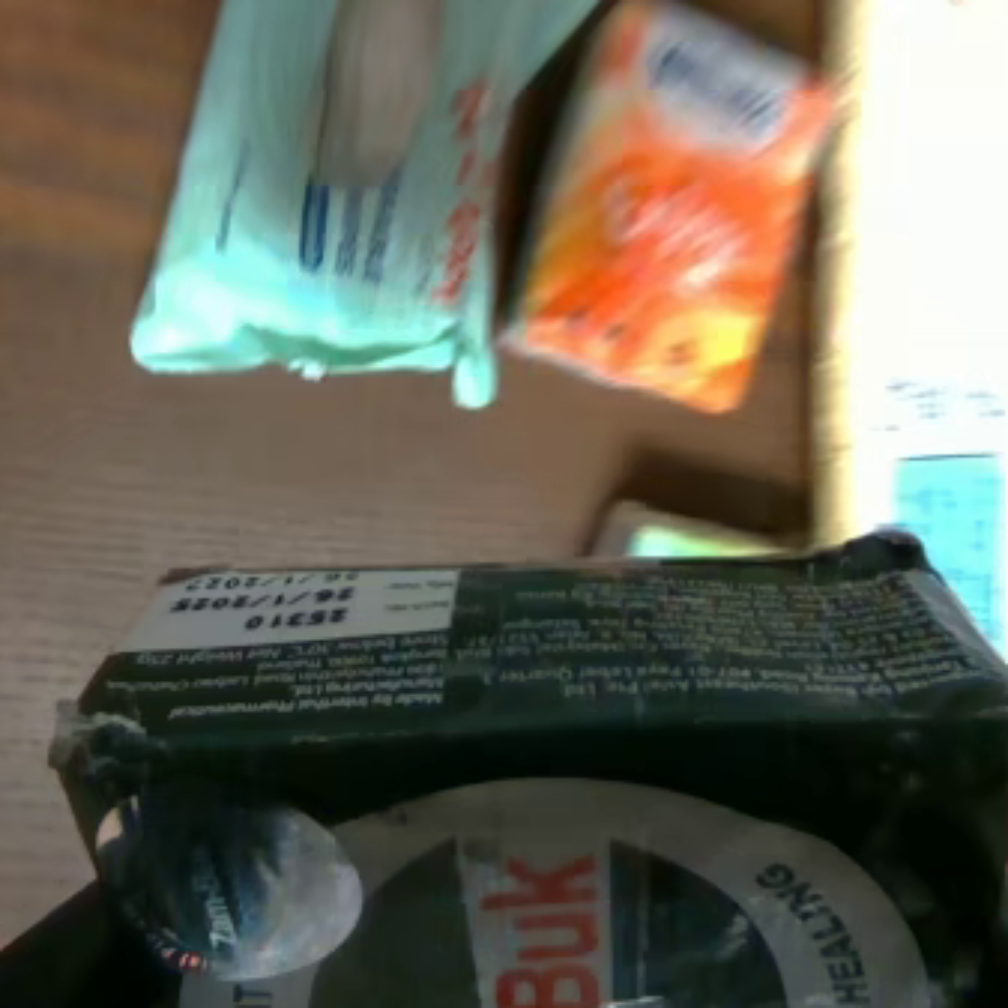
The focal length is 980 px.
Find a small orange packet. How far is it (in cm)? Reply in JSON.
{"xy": [695, 124], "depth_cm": 19.4}
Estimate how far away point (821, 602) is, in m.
0.074
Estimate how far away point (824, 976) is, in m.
0.068
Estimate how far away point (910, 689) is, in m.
0.064
